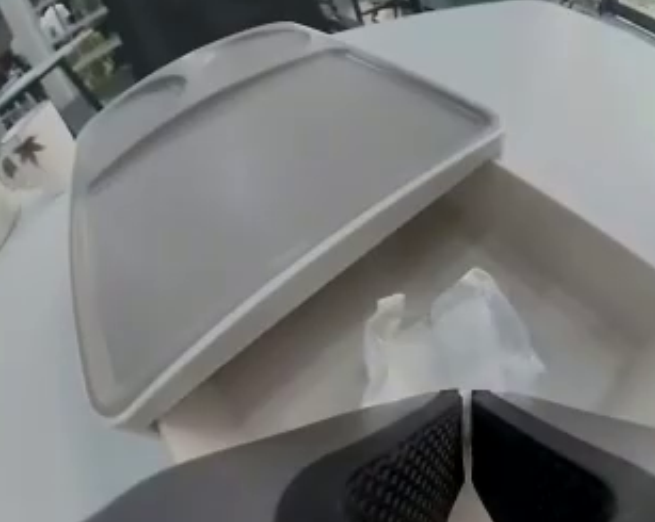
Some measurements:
Relative to the camera, the point at (376, 33) sits at a depth of 39.1 cm.
In the comparison between the point at (199, 105) and the point at (402, 3), the closer to the camera is the point at (199, 105).
In camera coordinates, the point at (609, 105) has a depth of 19.4 cm.
Relative to the camera, the point at (453, 75) sits at a depth of 27.8 cm.
